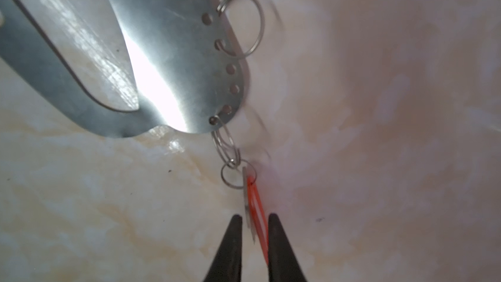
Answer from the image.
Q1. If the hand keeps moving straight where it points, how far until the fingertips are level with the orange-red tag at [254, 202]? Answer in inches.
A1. 0.8

